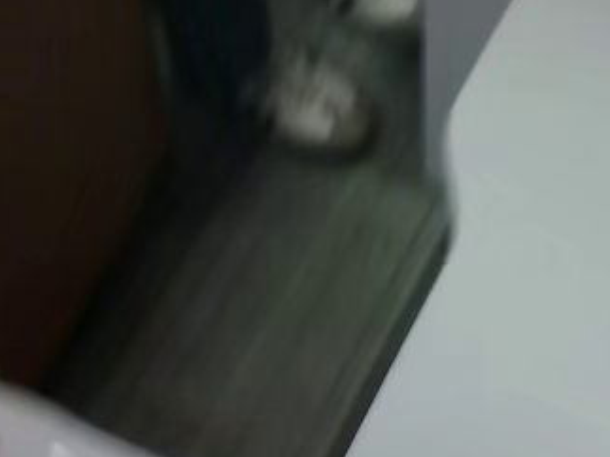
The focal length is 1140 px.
Looking at this photo, what's the depth of the spot at pixel (193,180)?
[A] 0.3 metres
[B] 1.3 metres
[C] 0.1 metres
[D] 0.6 metres

[B]

Looking at this photo, what's the depth of the spot at pixel (403,153)?
[A] 2.0 metres
[B] 1.3 metres

[B]

Looking at this photo, what's the depth of the spot at pixel (180,357)?
[A] 0.6 metres
[B] 1.2 metres

[B]

Looking at this photo, what's the depth of the spot at pixel (204,63)?
[A] 4.2 metres
[B] 1.3 metres
[C] 2.3 metres

[B]

Looking at this photo, what's the depth of the spot at pixel (448,136)?
[A] 0.4 metres
[B] 1.0 metres
[C] 0.6 metres
[D] 0.3 metres

[A]

Looking at this photo, what's the depth of the spot at pixel (186,153)?
[A] 1.4 metres
[B] 2.0 metres

[A]

I need to know if the spot at pixel (473,412) is closer than 0.2 metres to the camera.
[A] Yes
[B] No

[B]

